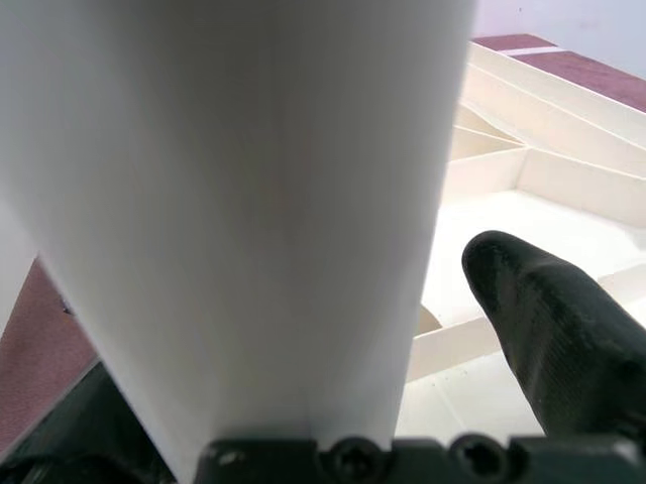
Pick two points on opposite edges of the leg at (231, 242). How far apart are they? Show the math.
Actual size ≈ 5.7 cm
Opposite edges: (34, 242), (431, 242)
Size in the image = 431 - 34 = 397 px
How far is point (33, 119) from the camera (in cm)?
4.1
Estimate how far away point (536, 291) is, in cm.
7.3
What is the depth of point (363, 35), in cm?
3.9
